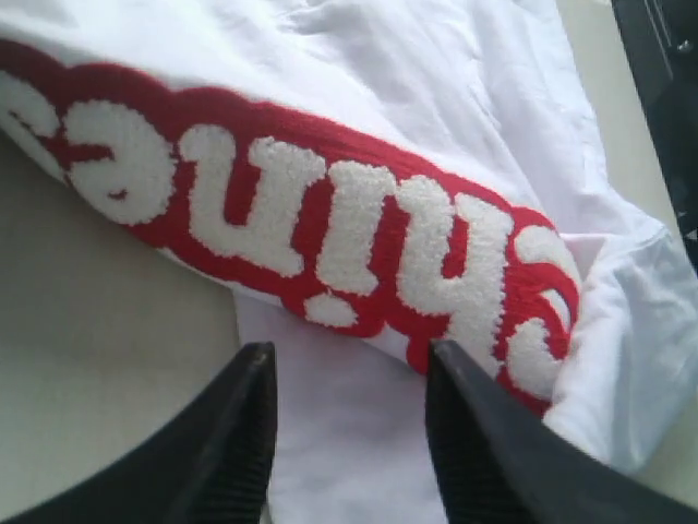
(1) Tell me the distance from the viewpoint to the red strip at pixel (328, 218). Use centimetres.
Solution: 18.4 centimetres
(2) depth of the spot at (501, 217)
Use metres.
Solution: 0.208 metres
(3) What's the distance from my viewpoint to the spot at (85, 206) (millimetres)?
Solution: 212 millimetres
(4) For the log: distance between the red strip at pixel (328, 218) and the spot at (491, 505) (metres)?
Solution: 0.120 metres
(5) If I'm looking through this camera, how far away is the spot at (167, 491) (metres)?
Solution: 0.065 metres
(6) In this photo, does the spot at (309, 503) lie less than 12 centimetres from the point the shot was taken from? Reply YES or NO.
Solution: NO
